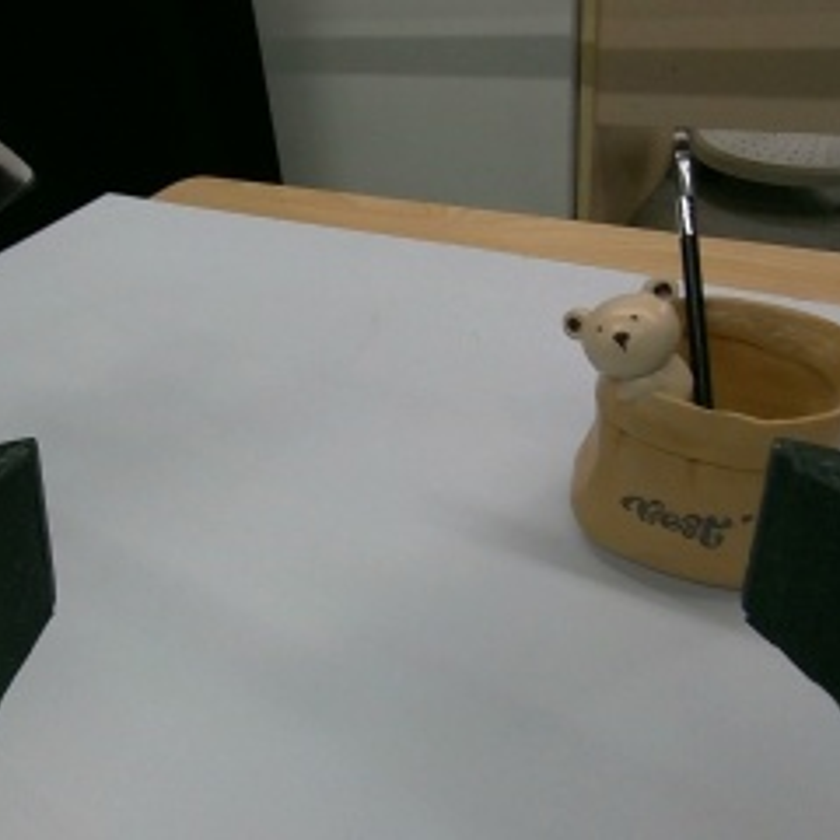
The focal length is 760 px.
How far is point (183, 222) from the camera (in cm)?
60.7
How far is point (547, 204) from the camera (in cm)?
156.1
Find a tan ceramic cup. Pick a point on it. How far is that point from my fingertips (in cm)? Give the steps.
Where the fingertips would meet: at (387, 463), depth ~ 11.2 cm
Tan ceramic cup: at (670, 456), depth ~ 23.4 cm
Forward = object depth - fingertip depth = 23.4 - 11.2 = 12.2 cm
Right of the fingertips ~ 9.7 cm
Down from the fingertips ~ 0.5 cm
Total distance = sqrt(forward**2 + right**2 + down**2) = sqrt(12.2**2 + 9.7**2 + 0.5**2) = 15.6 cm
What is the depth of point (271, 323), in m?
0.455
